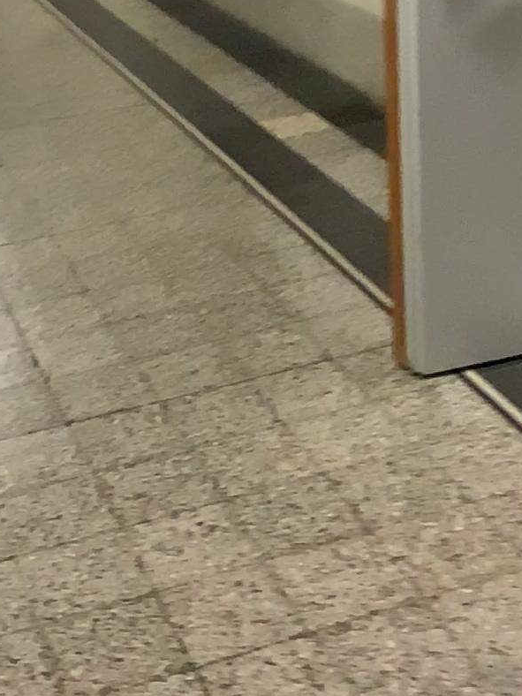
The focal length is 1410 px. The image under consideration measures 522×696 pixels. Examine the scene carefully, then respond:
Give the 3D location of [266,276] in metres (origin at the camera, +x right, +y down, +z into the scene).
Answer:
(0.01, -0.17, 3.43)

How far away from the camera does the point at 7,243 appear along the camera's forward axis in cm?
371

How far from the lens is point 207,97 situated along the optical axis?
4723 millimetres

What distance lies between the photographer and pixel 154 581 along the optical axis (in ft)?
7.95

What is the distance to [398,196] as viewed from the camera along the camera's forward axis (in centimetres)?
277

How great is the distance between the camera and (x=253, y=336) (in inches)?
125

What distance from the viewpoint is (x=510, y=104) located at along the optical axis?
2756 mm

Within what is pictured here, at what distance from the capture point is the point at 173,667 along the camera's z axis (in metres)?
2.23

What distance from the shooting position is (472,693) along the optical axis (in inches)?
84.6

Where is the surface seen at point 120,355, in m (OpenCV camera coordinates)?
(-0.31, 0.02, 3.12)

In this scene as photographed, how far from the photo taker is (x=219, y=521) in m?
2.57
